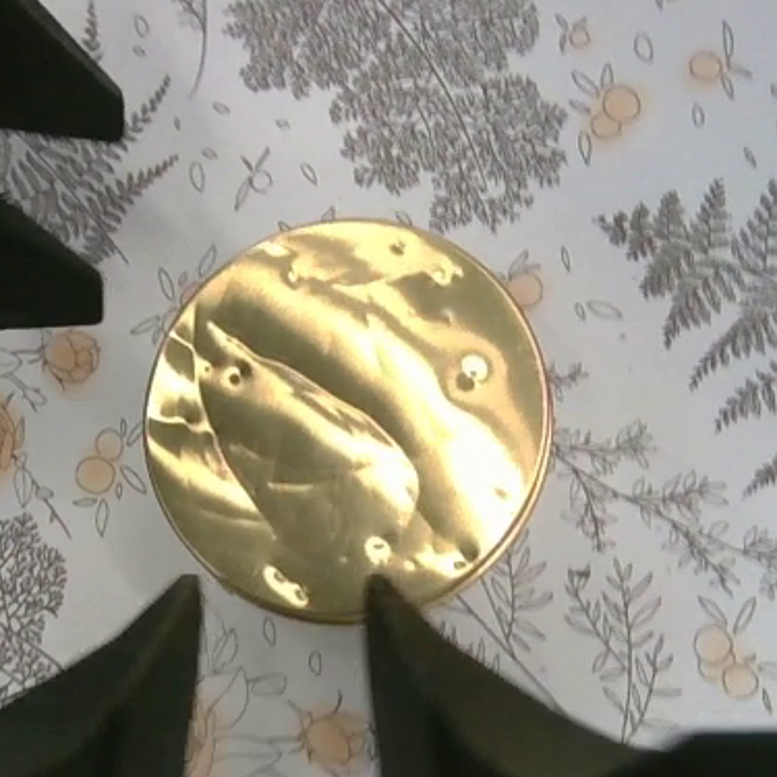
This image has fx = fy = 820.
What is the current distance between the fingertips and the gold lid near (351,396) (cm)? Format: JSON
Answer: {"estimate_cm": 4.2}
